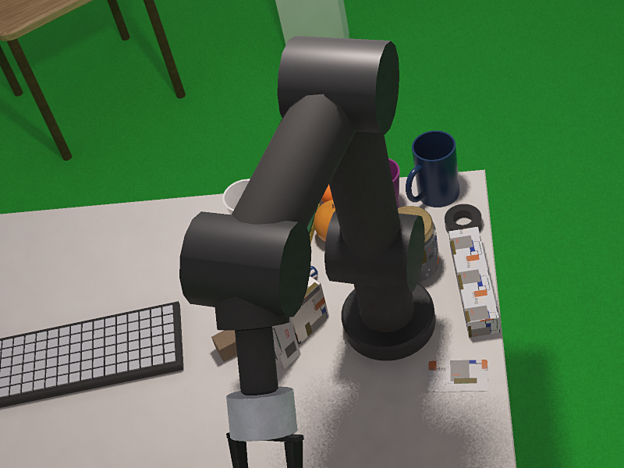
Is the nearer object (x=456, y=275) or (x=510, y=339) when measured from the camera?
(x=456, y=275)

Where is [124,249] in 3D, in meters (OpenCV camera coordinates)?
(-0.324, 0.026, 1.815)

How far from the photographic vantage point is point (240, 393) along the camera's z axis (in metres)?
1.195

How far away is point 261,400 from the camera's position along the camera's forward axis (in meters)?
1.150

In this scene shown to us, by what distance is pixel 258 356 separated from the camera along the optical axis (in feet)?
3.827

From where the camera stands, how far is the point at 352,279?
1466 mm

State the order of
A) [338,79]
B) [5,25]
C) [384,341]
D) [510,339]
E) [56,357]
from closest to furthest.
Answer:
1. [338,79]
2. [384,341]
3. [56,357]
4. [510,339]
5. [5,25]

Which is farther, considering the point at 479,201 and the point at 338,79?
the point at 479,201

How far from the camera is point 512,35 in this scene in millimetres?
3040

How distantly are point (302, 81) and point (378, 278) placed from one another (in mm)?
357

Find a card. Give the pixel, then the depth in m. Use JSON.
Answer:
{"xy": [458, 376], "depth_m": 1.533}

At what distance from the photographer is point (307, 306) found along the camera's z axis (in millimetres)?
1586

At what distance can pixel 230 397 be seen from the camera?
1.173m

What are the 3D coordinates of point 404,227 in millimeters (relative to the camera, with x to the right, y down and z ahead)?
(126, -9, 1431)

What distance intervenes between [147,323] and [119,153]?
1.391 metres

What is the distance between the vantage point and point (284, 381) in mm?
1579

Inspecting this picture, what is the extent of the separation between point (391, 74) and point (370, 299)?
0.397 metres

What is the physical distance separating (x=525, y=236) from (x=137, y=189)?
3.462ft
